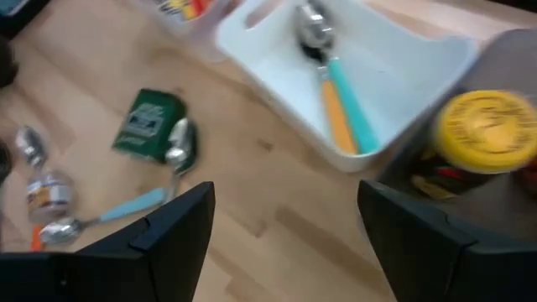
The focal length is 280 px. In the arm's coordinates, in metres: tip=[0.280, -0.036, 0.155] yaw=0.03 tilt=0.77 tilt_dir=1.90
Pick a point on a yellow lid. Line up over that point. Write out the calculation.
Yellow lid: at (485, 137)
Spot straight below the gripper: (327, 230)
Error right in the image ≈ 0.099 m
Error up in the image ≈ 0.040 m
Image right, in the arm's axes = (cos(yaw), sin(yaw)) = (cos(0.03), sin(0.03)) = (1.000, 0.030)
Image up, in the arm's axes = (-sin(yaw), cos(yaw)) = (-0.030, 1.000)
Move = error right * image right + error up * image up = 0.099 * (1.000, 0.030) + 0.040 * (-0.030, 1.000) = (0.098, 0.043) m
New position = tip + move = (0.280, -0.036) + (0.098, 0.043) = (0.378, 0.007) m
Length of the move = sqrt(0.098^2 + 0.043^2) = 0.107 m
Lined up before the move (within 0.02 m)? 0.107 >= 0.02, so no
